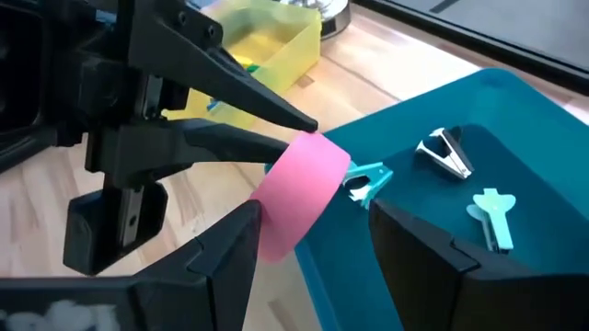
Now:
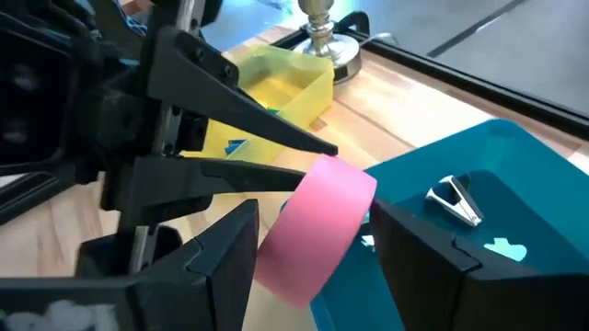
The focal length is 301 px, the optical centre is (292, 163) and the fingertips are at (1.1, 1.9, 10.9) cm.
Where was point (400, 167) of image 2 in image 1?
[388, 120]
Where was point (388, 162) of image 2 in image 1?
[374, 115]
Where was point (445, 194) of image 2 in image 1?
[436, 147]
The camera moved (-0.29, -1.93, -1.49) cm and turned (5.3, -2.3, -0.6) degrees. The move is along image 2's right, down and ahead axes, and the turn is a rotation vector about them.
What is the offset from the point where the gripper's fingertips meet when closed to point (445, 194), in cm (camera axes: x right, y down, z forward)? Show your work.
Same point in image 1: (436, 147)
Lens distortion: small
Corrected for the turn = (436, 147) rotated by (-5.3, 2.3, 0.6) degrees = (451, 176)
Shift in y = 176 − 194 = -18 px
Pixels from centre = 176 − 163 = 13 px
Depth = (focal length × move down − pixels from centre × move ahead) / shift = (301 × (-1.93) − 13 × (-1.49)) / (-18) = (-580.93 − (-19.37)) / (-18) = -561.56 / (-18) = 31.2 cm
Right of the camera = (x − centre x) × depth / focal length = (445 − 292) × 31.2 / 301 = 15.9 cm
Down from the camera = (y − centre y) × depth / focal length = (194 − 163) × 31.2 / 301 = 3.2 cm
From the fingertips = (right, down, depth) − fingertips = (15.9, 3.2, 31.2) − (1.1, 1.9, 10.9) = (14.8, 1.3, 20.3) cm
Between the fingers? no
